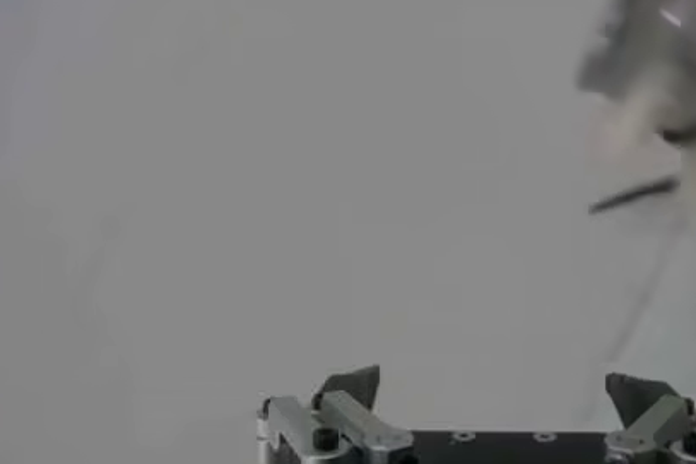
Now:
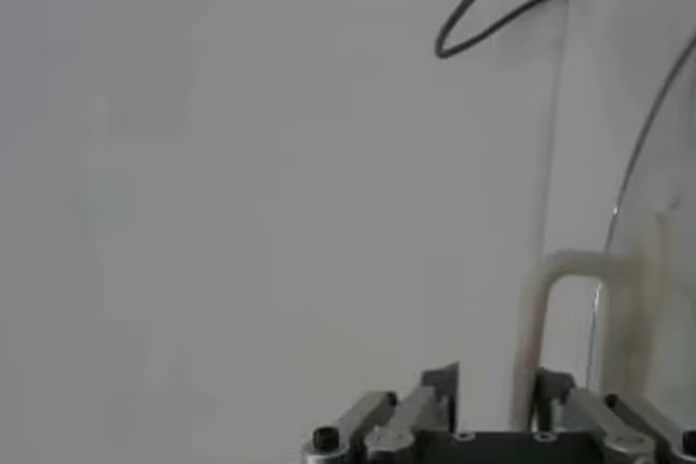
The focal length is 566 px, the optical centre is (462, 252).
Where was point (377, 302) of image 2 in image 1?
[465, 370]
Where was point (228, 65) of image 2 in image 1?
[421, 152]
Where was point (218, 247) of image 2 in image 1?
[361, 283]
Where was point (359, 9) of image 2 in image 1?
[534, 145]
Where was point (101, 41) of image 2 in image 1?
[336, 102]
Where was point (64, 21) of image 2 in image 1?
[315, 78]
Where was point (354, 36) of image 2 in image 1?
[522, 164]
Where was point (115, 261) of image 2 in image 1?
[282, 265]
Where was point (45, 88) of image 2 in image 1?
[283, 121]
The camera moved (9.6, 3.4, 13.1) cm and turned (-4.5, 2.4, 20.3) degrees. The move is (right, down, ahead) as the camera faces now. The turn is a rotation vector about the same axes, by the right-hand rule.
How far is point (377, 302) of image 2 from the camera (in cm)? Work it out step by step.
Same point in image 1: (465, 370)
Lens distortion: small
With the camera's turn undone = (465, 370) rotated by (4.5, -2.4, -20.3) degrees = (474, 321)
Parallax in x = 474 − 377 = 97 px
Pixels from centre = 474 − 462 = 12 px
Depth = (focal length × move right − pixels from centre × move ahead) ÷ parallax = (566 × 9.6 − 12 × 13.1) ÷ 97 = (5433.6 − 157.2) ÷ 97 = 5276.4 ÷ 97 = 54.4 cm
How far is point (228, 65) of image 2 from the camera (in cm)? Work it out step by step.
Same point in image 1: (421, 152)
Lens distortion: small
With the camera's turn undone = (421, 152) rotated by (4.5, -2.4, -20.3) degrees = (356, 131)
Parallax in x = 356 − 228 = 128 px
Pixels from centre = 356 − 462 = -106 px
Depth = (focal length × move right − pixels from centre × move ahead) ÷ parallax = (566 × 9.6 − (-106) × 13.1) ÷ 128 = (5433.6 − (-1388.6)) ÷ 128 = 6822.2 ÷ 128 = 53.3 cm
